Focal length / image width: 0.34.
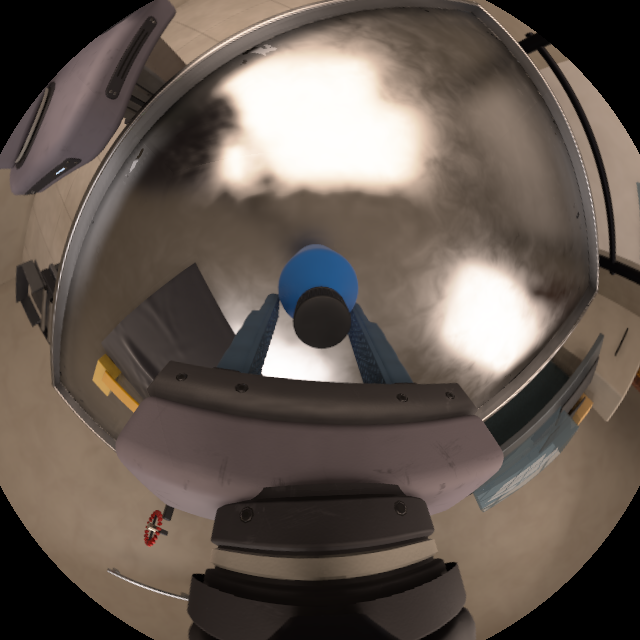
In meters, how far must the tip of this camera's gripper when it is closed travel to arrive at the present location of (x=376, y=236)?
0.18

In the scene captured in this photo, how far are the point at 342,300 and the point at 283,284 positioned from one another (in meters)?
0.07

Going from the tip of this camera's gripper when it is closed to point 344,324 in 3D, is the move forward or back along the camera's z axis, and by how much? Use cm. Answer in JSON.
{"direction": "back", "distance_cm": 9.8}

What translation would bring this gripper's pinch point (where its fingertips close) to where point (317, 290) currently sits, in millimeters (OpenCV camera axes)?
(5, -5, -96)

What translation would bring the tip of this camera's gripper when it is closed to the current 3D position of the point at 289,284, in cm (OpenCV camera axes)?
(-1.5, -1.5, -5.4)

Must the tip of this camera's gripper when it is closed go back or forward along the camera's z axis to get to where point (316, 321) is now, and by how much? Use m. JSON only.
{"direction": "back", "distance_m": 0.099}

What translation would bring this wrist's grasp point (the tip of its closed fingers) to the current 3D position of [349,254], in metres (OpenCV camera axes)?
(0.051, -0.089, 0.109)

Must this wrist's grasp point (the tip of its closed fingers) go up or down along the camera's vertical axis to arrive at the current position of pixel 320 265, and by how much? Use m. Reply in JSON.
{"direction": "up", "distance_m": 0.028}

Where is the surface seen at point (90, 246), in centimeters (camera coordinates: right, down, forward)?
(-49.9, -16.0, 26.0)

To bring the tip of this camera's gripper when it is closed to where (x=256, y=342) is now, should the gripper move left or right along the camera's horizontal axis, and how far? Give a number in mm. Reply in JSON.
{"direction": "left", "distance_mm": 29}

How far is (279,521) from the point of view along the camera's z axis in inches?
1.09

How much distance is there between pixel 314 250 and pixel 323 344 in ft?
0.27

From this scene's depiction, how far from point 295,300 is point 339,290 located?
0.03 m

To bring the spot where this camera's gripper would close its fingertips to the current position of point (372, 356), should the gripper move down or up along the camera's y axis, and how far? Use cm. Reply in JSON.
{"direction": "down", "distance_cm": 3.2}

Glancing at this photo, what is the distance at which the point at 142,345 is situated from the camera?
14.25 inches

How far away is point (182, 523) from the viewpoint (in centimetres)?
146.1

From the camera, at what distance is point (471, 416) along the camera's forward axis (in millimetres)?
64

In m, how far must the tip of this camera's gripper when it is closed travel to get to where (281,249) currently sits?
0.15

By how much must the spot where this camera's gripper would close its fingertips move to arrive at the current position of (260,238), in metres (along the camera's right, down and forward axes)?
(-0.082, -0.111, 0.092)

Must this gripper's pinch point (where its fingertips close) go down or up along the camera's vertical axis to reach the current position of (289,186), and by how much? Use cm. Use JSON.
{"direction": "up", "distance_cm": 18.2}
